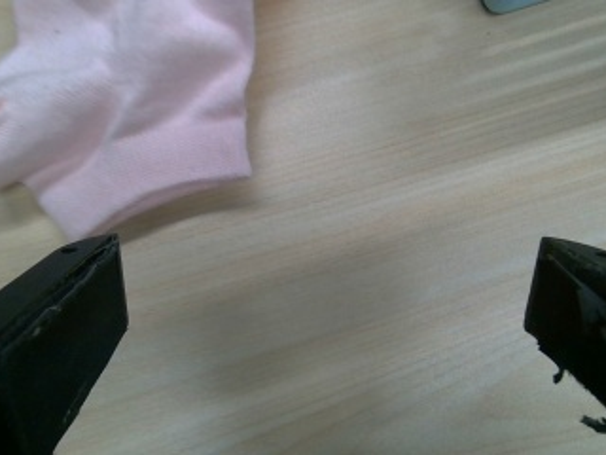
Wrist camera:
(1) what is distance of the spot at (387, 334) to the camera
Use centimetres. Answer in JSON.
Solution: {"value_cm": 13.3}
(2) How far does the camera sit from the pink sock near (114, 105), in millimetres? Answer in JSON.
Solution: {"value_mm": 123}
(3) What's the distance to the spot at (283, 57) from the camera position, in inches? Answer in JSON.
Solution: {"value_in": 5.6}
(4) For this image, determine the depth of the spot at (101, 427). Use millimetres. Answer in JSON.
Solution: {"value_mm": 123}
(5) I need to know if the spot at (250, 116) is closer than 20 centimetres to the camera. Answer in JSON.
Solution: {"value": true}
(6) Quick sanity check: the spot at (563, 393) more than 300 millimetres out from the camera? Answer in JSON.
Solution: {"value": false}
